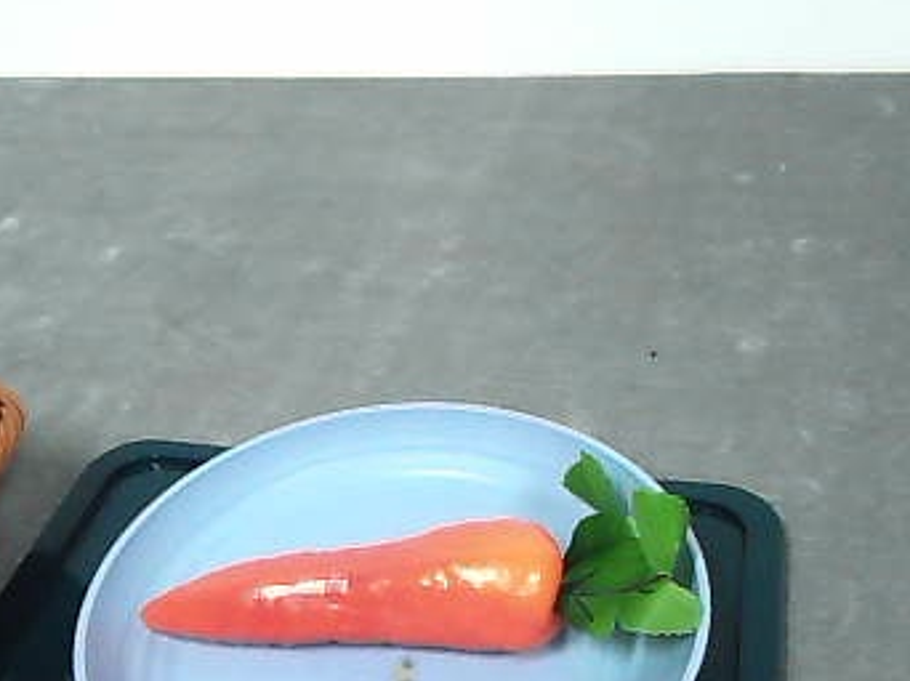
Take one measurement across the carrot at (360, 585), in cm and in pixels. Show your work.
Real size: about 12.5 cm
Edges: (176, 585), (557, 585)
Apparent size = 557 - 176 = 381 px
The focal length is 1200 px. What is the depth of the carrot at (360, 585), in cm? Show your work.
Depth = focal length * real size / apparent size = 1200 * 12.5 / 381 = 39.4 cm
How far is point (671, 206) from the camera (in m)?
0.602
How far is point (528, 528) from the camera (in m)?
0.371
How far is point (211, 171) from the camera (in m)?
0.698
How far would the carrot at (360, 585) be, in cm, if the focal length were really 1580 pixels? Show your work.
Depth = focal length * real size / apparent size = 1580 * 12.5 / 381 = 51.8 cm
